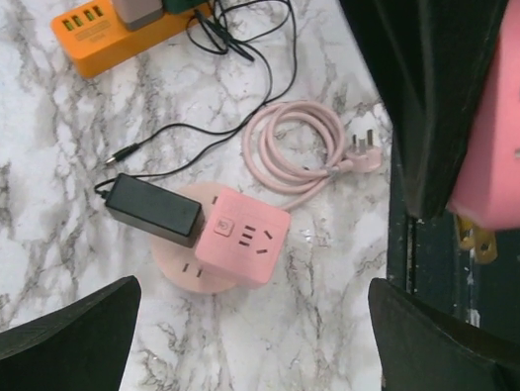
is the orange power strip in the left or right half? left
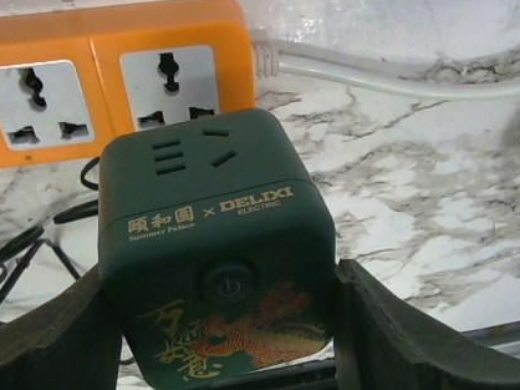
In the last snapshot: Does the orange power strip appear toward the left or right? left
